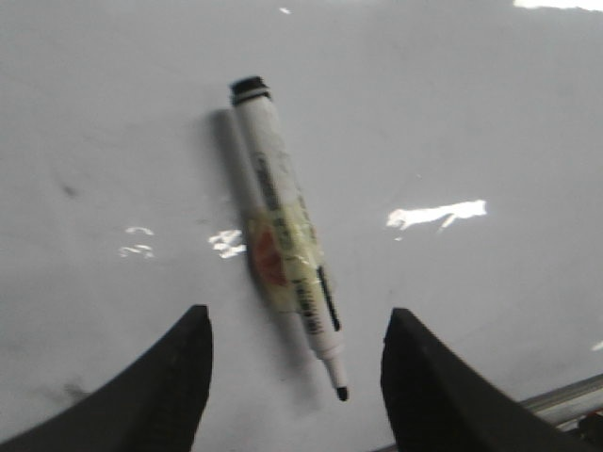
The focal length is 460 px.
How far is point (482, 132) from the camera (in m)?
0.255
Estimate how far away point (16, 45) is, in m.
0.165
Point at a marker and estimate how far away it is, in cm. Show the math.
Position in the image: (296, 244)
Edges: (246, 78), (345, 400)
Span in pixels = √((345 − 246)² + (400 − 78)²) = 337 px
Real span ≈ 14.5 cm
Depth = focal length × real span / span in pixels = 460 × 14.5 / 337 = 19.8 cm
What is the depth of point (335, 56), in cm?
21.7
